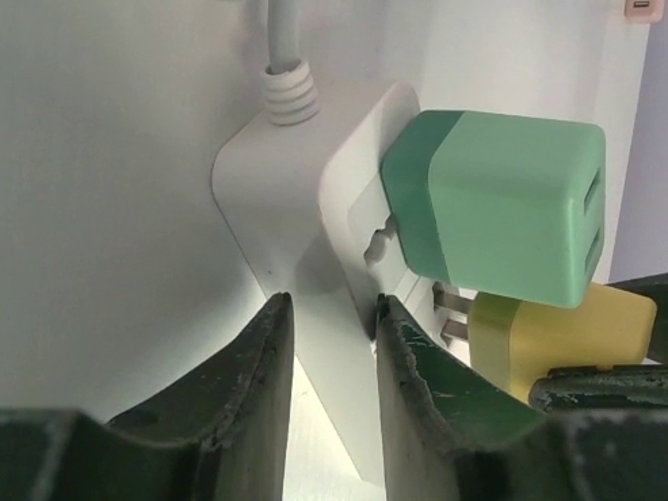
What's the as-the-crow-flies distance from the green adapter at (491, 175) to the white power strip at (300, 194)?
Approx. 4 cm
is the green adapter thinner than 2 cm across
Nope
Which is nearer to us in this shot, the yellow plug or the white power strip?
The white power strip
